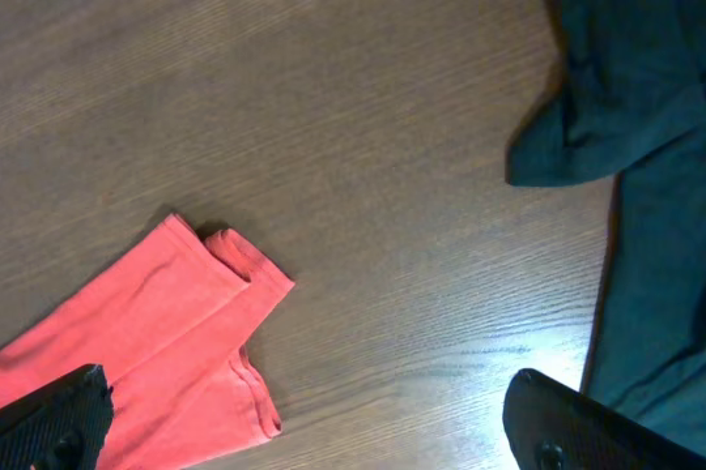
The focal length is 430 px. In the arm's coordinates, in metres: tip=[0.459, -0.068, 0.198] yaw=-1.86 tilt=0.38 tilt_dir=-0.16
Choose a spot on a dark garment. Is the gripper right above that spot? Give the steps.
Dark garment: at (634, 122)
Spot straight below the gripper: (323, 268)
Gap right in the picture: about 0.197 m
Gap up in the picture: about 0.099 m
Picture right, in the arm's axes = (cos(yaw), sin(yaw)) = (cos(-1.86), sin(-1.86)) = (-0.285, -0.958)
Picture up, in the arm's axes = (-sin(yaw), cos(yaw)) = (0.958, -0.285)
Move = gap right * picture right + gap up * picture up = 0.197 * (-0.285, -0.958) + 0.099 * (0.958, -0.285) = (0.039, -0.217) m
New position = tip + move = (0.459, -0.068) + (0.039, -0.217) = (0.498, -0.285) m
Distance to move = sqrt(0.039^2 + (-0.217)^2) = 0.220 m
Lined up (within 0.02 m)? 0.220 >= 0.02, so no
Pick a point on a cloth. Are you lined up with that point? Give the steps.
Cloth: at (164, 317)
Spot straight below the gripper: (323, 268)
Gap right in the picture: about -0.117 m
Gap up in the picture: about -0.038 m
Picture right, in the arm's axes = (cos(yaw), sin(yaw)) = (cos(-1.86), sin(-1.86)) = (-0.285, -0.958)
Picture up, in the arm's axes = (-sin(yaw), cos(yaw)) = (0.958, -0.285)
Move = gap right * picture right + gap up * picture up = -0.117 * (-0.285, -0.958) + (-0.038) * (0.958, -0.285) = (-0.003, 0.123) m
New position = tip + move = (0.459, -0.068) + (-0.003, 0.123) = (0.456, 0.055) m
Distance to move = sqrt((-0.003)^2 + 0.123^2) = 0.123 m
Lined up (within 0.02 m)? 0.123 >= 0.02, so no
